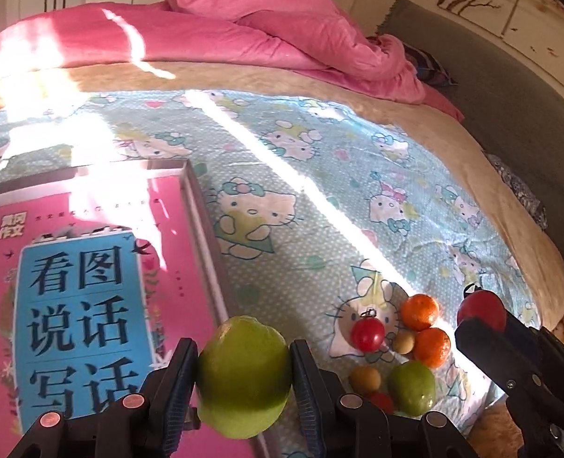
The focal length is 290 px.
Q: i need the depth for the green fruit near (243, 377)
A: About 9.2 cm.
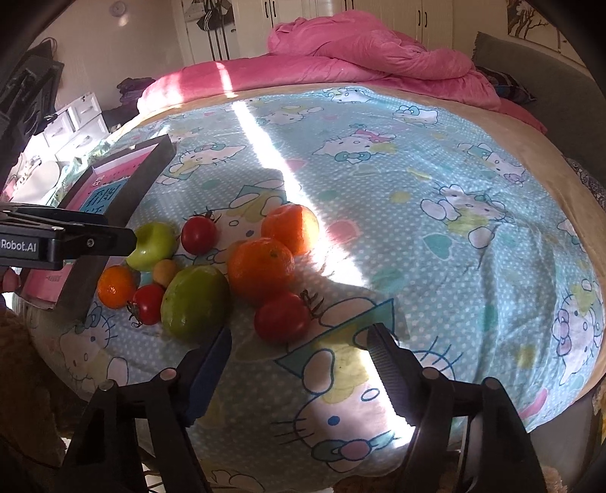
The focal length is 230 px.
Q: i need the depth for pixel (419, 395)
A: About 6.2 cm.
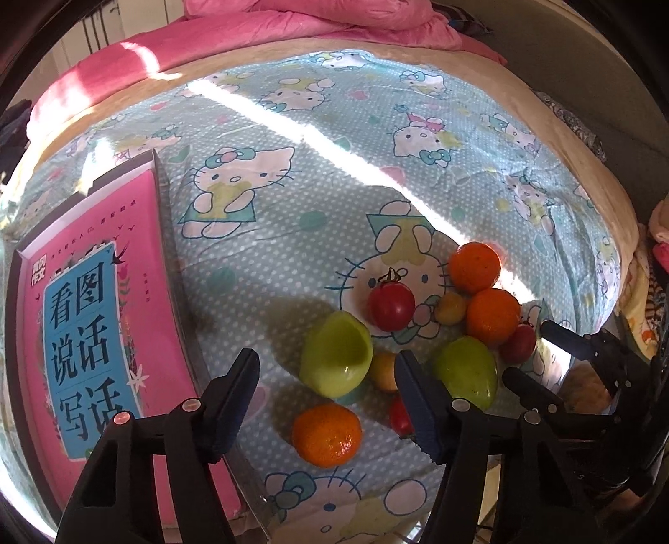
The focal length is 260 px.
Q: i need the depth for pixel (349, 360)
A: About 13.1 cm.
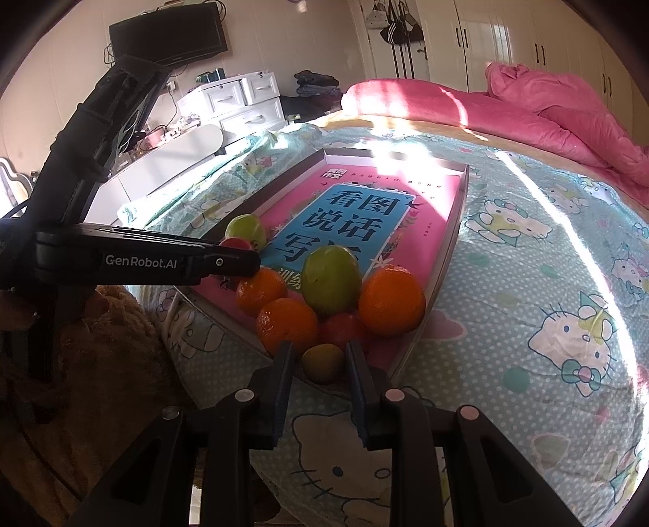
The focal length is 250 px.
Q: i need the depth for pixel (430, 118)
A: About 57.0 cm.
